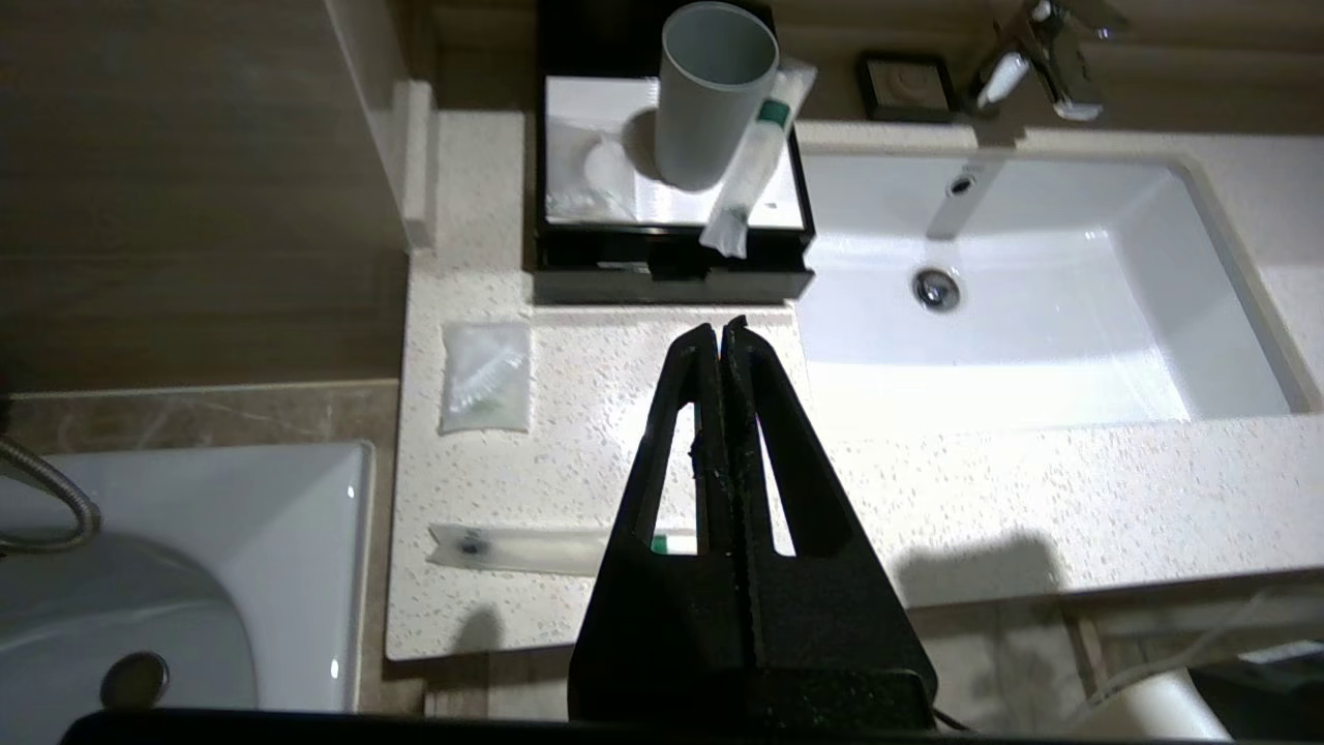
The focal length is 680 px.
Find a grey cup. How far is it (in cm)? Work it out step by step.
Position in the image: (719, 45)
Opposite edges: (659, 92), (763, 100)
Size in the image = sqrt((763 - 659)^2 + (100 - 92)^2) = 104 px
Physical size ≈ 6.8 cm
Depth = focal length * physical size / size in the image = 680 * 6.8 / 104 = 44.5 cm
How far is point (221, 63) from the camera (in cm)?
35.8
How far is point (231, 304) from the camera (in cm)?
58.0
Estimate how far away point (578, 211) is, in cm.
48.8
